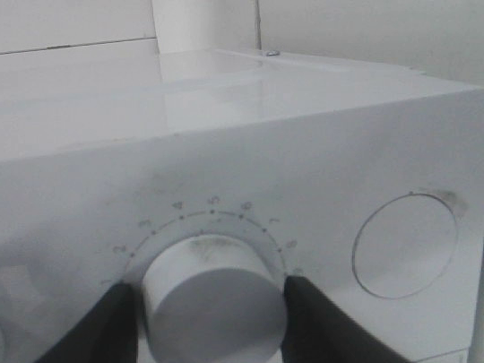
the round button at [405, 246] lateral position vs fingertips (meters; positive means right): 0.06
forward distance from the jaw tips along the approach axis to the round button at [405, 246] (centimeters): 2
